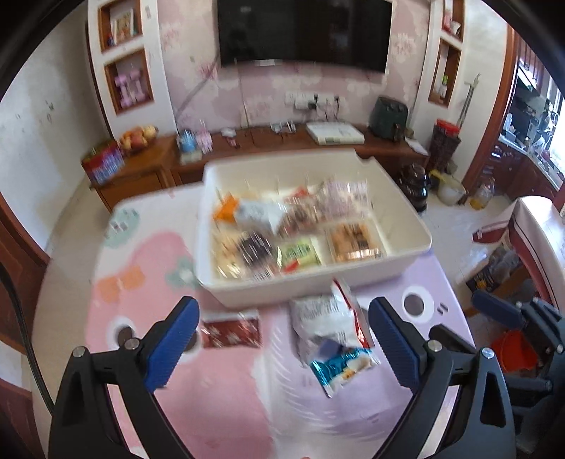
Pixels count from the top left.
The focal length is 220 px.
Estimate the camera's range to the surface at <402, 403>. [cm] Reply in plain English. About 19.4 centimeters from the camera.
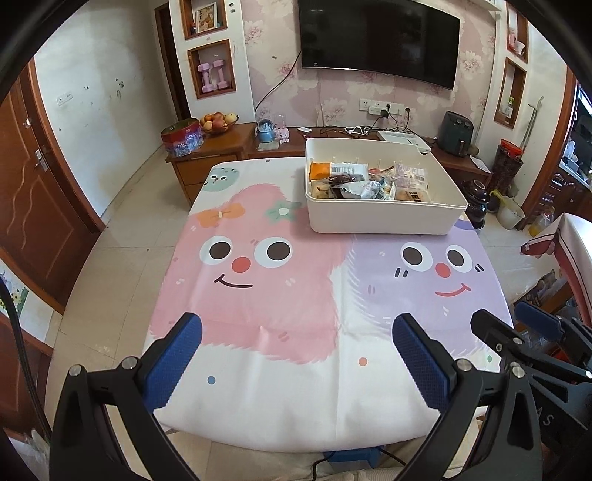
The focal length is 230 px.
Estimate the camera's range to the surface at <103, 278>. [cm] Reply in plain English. About 119.2 centimeters from the camera.
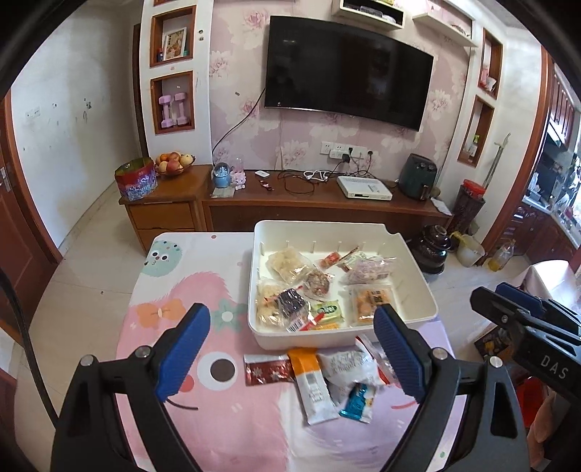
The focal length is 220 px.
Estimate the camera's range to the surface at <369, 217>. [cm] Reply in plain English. About 134.5 centimeters from the camera.
